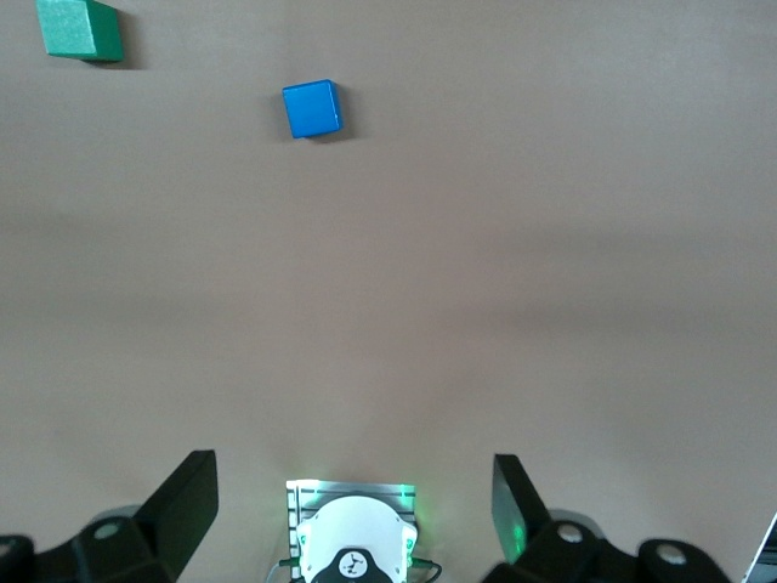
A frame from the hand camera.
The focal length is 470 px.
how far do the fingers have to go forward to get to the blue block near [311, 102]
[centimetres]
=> Around 33.5 centimetres forward.
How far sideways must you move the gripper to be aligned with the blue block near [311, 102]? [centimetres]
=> 6.7 centimetres left or so.
